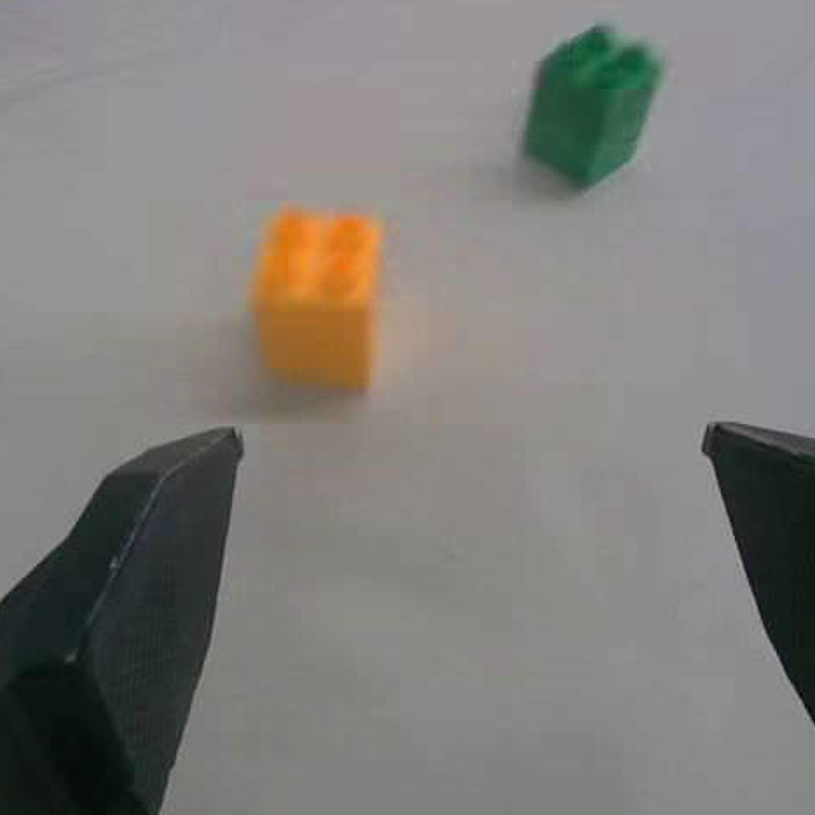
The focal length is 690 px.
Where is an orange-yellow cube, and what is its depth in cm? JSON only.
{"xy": [316, 295], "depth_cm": 16.0}
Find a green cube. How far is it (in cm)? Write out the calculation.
Position in the image: (592, 103)
Opposite edges: (533, 88), (644, 125)
Size in the image = √((644 - 533)² + (125 - 88)²) = 117 px
Real size ≈ 3.9 cm
Distance from the camera = focal length × real size / size in the image = 690 × 3.9 / 117 = 23.0 cm
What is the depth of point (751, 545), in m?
0.09
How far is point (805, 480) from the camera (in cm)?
7.7
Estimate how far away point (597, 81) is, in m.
0.21
